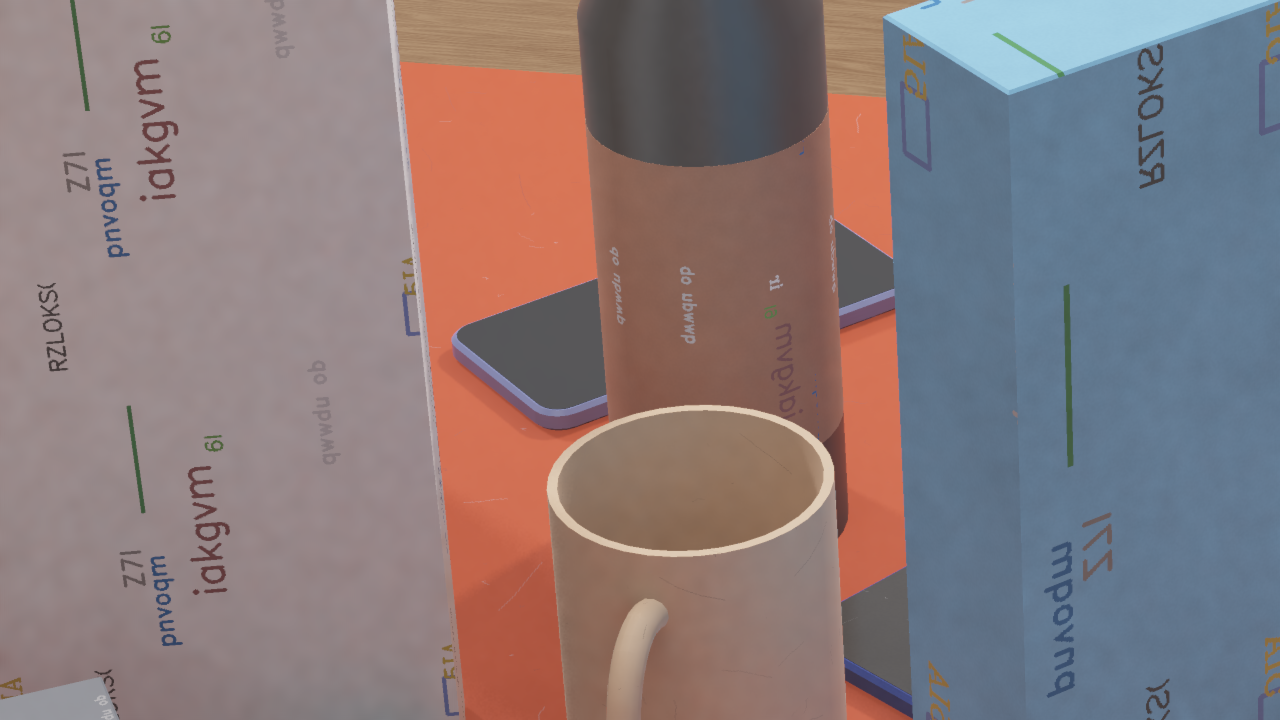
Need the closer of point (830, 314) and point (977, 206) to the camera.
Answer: point (977, 206)
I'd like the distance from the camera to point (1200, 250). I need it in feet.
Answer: 3.9
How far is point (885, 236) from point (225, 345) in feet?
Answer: 1.4
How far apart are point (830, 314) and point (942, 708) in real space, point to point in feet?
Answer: 0.8
